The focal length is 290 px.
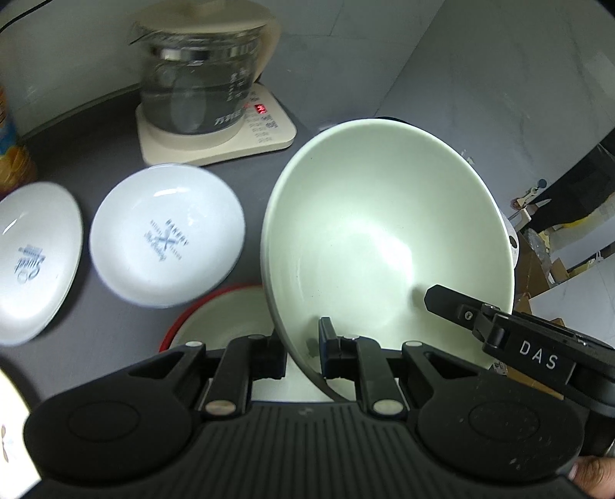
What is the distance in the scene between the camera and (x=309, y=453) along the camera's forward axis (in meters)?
0.04

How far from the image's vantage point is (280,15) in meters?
0.37

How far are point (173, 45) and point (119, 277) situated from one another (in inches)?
9.19

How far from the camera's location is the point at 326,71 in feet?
1.90

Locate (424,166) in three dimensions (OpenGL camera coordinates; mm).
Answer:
(69, 52, -149)

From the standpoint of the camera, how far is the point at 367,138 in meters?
0.13

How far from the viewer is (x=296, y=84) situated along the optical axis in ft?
1.86

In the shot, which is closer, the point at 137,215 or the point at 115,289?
the point at 115,289

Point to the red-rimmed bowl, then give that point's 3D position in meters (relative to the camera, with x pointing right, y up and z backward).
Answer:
(215, 319), at (-0.061, -0.044, -0.186)

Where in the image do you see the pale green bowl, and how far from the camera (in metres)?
(384,230), 0.178 metres

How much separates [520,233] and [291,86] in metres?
1.15

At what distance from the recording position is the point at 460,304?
0.15 m

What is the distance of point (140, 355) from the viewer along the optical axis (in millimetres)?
233

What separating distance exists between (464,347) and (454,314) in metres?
0.02

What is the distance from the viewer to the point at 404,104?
80.1cm

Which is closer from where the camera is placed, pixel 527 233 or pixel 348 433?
pixel 348 433

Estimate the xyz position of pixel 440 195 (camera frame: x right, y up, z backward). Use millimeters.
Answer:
(83, 37, -159)

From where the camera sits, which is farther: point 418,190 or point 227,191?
point 227,191

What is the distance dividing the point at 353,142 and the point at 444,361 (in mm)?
107
